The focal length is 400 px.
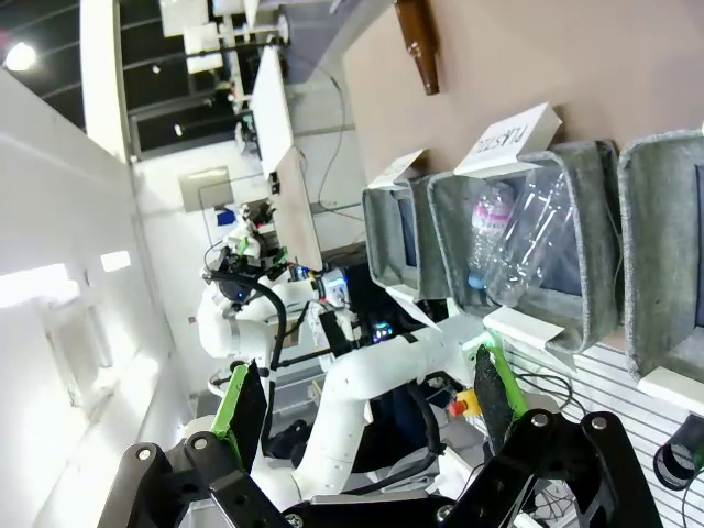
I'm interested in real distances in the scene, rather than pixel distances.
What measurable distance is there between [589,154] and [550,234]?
145 mm

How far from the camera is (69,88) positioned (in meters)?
4.291

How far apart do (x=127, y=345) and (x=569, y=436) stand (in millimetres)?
4158

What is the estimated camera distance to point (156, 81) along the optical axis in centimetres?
498.6

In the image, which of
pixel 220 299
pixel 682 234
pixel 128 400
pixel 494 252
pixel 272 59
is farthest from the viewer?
pixel 128 400

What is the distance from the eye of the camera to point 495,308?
57.3cm

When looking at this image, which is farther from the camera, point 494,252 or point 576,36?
point 494,252

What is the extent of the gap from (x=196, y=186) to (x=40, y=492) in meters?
4.654

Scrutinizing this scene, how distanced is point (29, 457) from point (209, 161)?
4.721 m

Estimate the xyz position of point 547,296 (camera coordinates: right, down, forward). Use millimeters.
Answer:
(270, 33, 511)

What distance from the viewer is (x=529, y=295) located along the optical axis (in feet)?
1.761

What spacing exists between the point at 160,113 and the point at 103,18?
6.440 feet

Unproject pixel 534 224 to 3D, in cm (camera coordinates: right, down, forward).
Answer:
(24.2, -6.3, 49.6)

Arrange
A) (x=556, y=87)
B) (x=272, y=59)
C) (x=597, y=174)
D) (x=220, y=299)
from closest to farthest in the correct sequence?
(x=597, y=174) < (x=556, y=87) < (x=220, y=299) < (x=272, y=59)

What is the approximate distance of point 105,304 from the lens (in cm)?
331.1

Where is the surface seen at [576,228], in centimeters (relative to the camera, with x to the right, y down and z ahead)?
(21.6, -4.3, 34.4)

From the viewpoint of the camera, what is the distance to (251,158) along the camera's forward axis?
5603 millimetres

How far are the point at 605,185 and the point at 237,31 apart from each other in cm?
563.2

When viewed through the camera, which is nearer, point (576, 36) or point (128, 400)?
point (576, 36)

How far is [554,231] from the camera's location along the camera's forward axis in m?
0.465

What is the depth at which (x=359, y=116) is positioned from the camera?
101.1 centimetres

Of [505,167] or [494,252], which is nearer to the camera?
[505,167]

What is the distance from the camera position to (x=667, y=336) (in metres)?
0.317
